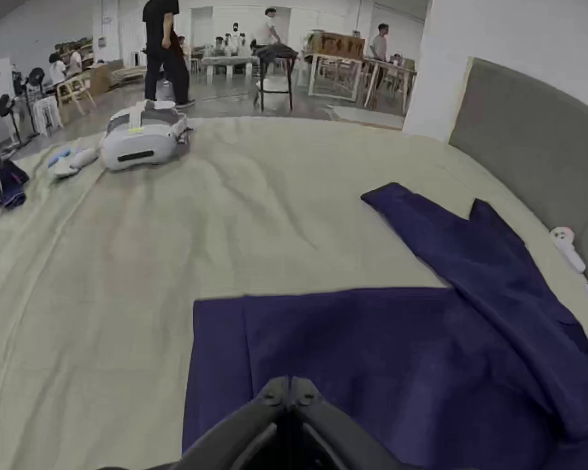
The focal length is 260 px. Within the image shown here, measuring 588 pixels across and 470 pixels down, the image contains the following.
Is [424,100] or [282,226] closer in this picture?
[282,226]

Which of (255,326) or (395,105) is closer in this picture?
(255,326)

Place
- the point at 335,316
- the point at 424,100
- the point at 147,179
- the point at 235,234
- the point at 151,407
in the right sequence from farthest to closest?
the point at 424,100
the point at 147,179
the point at 235,234
the point at 335,316
the point at 151,407

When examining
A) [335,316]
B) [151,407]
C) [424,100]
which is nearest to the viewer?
[151,407]

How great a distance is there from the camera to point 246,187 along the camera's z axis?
41.5 centimetres

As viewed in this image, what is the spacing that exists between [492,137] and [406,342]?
0.844 meters

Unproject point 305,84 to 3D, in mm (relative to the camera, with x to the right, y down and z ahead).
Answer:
(208, -2741, 4281)

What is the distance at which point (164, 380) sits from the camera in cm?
17.7

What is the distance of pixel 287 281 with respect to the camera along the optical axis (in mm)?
275

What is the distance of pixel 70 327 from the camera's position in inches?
7.65

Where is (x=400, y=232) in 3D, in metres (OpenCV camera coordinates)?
(0.154, -0.007, 0.363)

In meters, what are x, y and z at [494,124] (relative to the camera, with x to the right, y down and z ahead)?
(0.655, -0.394, 0.661)

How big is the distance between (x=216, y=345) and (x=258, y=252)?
0.125 meters

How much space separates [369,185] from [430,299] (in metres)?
0.261

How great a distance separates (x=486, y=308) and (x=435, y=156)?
58.2 centimetres

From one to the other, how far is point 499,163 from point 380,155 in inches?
18.02

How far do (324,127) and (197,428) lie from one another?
768 mm

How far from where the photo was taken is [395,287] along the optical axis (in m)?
0.275

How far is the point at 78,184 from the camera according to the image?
41.0 cm

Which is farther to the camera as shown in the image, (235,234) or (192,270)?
(235,234)

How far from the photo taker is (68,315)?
0.204 m

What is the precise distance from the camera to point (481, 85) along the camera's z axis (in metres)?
0.680

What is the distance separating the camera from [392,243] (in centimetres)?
34.5
